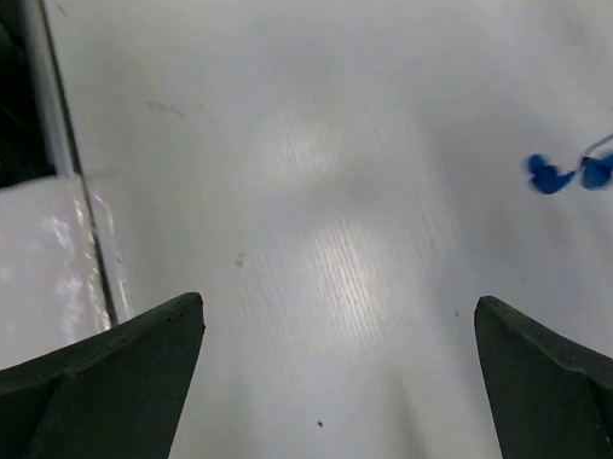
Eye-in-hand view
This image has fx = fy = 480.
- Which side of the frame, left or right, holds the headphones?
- right
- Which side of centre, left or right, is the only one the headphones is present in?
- right
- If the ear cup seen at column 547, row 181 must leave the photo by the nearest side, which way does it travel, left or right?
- right
